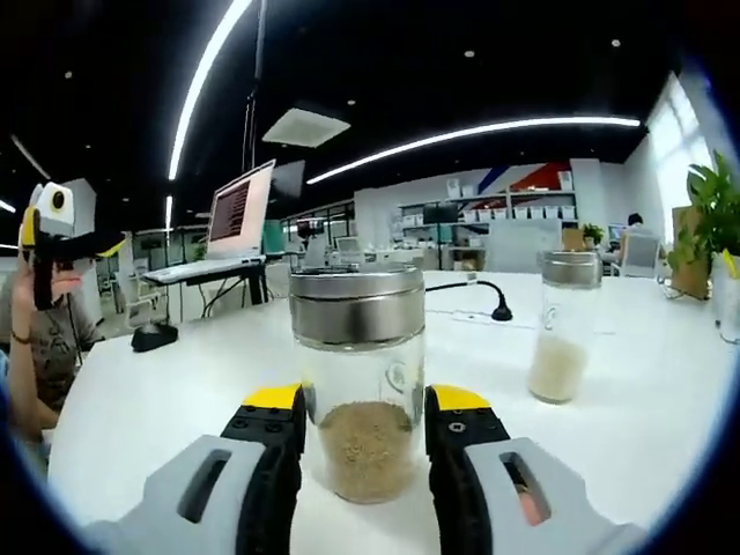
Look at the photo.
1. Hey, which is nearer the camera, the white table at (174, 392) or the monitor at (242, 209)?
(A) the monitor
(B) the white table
(B)
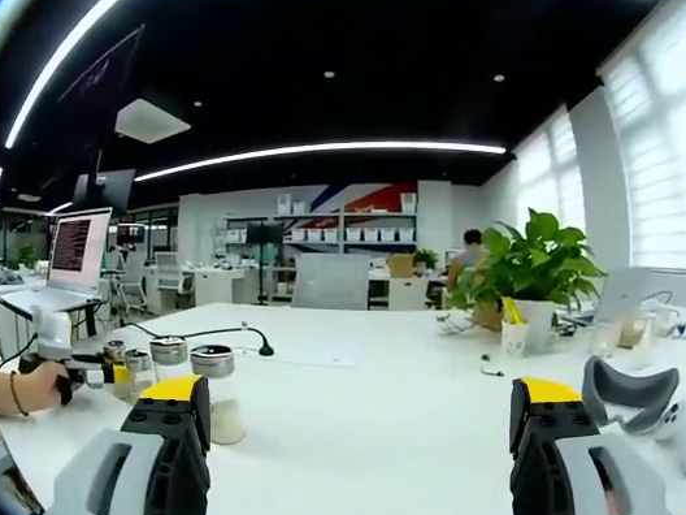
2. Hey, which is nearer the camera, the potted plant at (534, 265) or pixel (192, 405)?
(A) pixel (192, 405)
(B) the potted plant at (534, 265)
(A)
